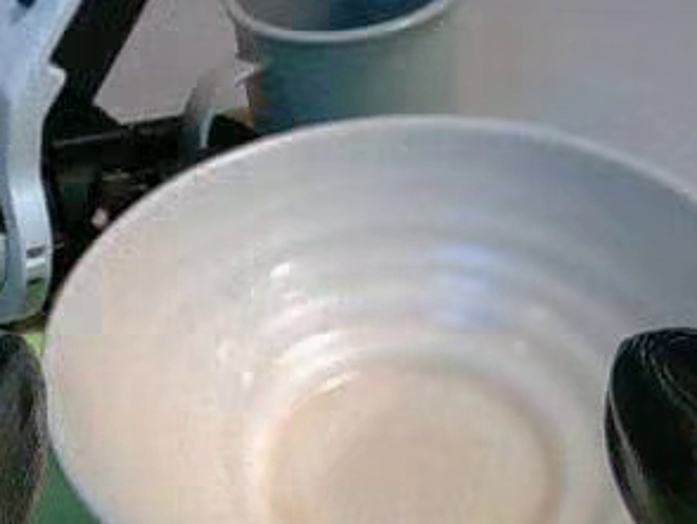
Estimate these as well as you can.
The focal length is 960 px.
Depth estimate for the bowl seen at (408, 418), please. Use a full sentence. The distance from the camera to the bowl seen at (408, 418) is 26.8 centimetres.
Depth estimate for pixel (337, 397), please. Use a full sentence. The distance from the camera to pixel (337, 397) is 27.1 centimetres.
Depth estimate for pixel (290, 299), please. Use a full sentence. The distance from the camera to pixel (290, 299) is 27.7 centimetres.
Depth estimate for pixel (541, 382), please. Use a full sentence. The distance from the camera to pixel (541, 382) is 26.7 centimetres.
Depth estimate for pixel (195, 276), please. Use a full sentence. The distance from the camera to pixel (195, 276) is 26.3 centimetres.
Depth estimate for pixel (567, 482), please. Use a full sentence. The distance from the camera to pixel (567, 482) is 25.7 centimetres.
